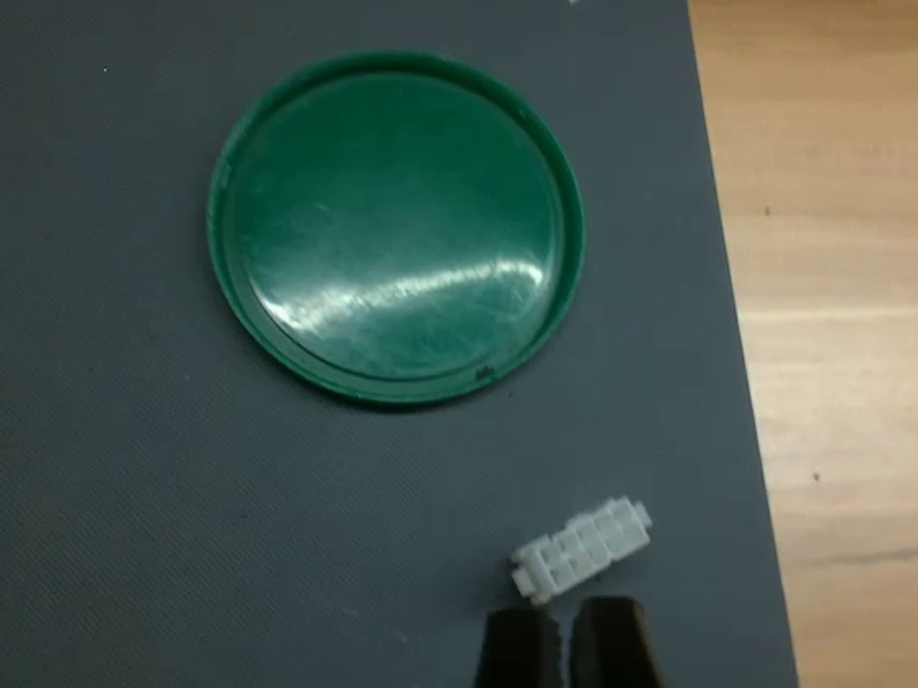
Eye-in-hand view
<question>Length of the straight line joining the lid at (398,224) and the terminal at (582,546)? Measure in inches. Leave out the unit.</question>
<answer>3</answer>
